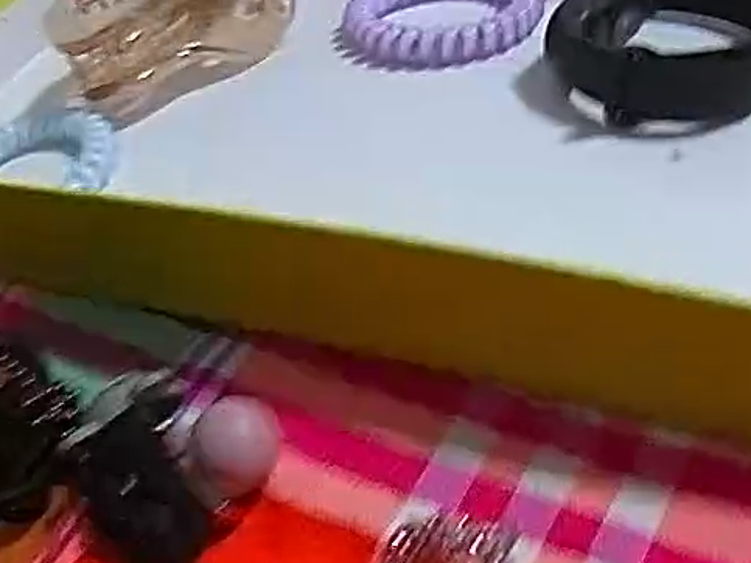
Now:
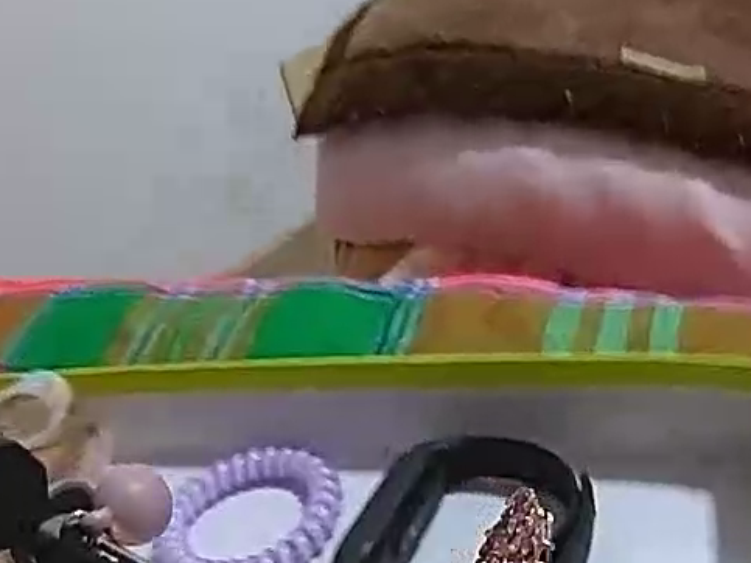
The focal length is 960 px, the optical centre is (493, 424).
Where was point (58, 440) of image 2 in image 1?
out of view
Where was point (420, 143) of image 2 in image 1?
out of view
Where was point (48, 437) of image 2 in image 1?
out of view
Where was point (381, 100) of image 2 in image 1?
out of view
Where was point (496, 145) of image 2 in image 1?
out of view
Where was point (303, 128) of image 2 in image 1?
out of view
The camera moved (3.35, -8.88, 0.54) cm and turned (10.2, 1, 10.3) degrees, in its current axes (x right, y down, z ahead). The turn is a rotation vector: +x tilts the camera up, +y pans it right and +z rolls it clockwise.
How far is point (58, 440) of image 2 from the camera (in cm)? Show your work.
Match in image 1: out of view, so can't triangulate
Estimated depth ≈ 25.3 cm
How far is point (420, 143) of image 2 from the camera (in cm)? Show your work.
Match in image 1: out of view, so can't triangulate
Estimated depth ≈ 44.9 cm
